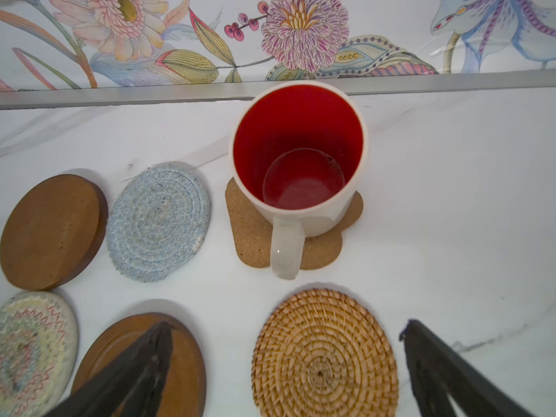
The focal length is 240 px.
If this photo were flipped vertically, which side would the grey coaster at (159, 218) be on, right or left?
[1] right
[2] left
[2]
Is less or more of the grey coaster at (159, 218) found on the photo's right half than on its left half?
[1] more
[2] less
[2]
